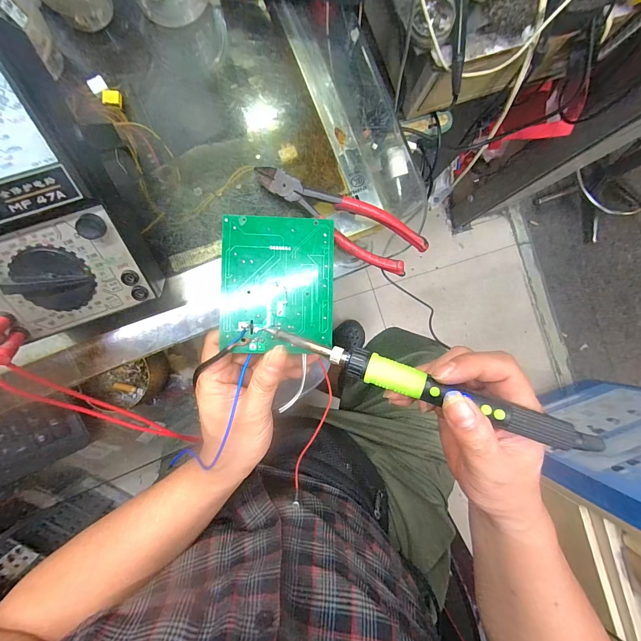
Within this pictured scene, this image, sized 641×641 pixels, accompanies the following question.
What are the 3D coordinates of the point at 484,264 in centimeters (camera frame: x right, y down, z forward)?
(61.2, -20.8, 119.1)

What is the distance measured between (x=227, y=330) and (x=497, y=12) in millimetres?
430

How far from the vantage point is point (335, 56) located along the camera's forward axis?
426 mm

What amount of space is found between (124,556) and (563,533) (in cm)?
84.0

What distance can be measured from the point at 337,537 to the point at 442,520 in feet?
0.74

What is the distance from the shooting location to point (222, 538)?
30.7cm

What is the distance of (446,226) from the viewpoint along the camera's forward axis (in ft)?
3.87

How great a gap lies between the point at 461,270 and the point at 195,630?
1.21 metres

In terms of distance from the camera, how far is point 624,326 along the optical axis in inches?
58.48

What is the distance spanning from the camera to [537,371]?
1237 mm

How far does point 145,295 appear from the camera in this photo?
0.773 ft

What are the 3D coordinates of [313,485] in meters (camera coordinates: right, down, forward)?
(-0.009, 0.211, 0.407)

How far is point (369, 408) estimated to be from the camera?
58.1 centimetres

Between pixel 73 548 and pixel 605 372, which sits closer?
pixel 73 548

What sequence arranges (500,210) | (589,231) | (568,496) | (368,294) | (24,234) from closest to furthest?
(24,234), (568,496), (368,294), (500,210), (589,231)

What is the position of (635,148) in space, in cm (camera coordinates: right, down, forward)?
(120.7, -66.0, 122.3)

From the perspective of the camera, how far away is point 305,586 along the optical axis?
0.27 meters

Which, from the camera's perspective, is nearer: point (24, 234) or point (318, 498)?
point (24, 234)

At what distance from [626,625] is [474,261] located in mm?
1003

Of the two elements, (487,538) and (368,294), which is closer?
(487,538)

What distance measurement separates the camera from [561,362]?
4.031 ft

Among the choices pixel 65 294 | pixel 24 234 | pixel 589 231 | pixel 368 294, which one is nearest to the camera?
pixel 24 234

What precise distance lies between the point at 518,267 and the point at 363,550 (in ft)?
4.04
